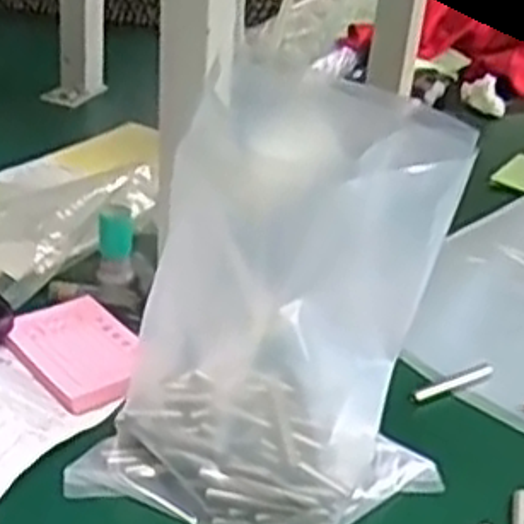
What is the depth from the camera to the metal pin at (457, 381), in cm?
59.0
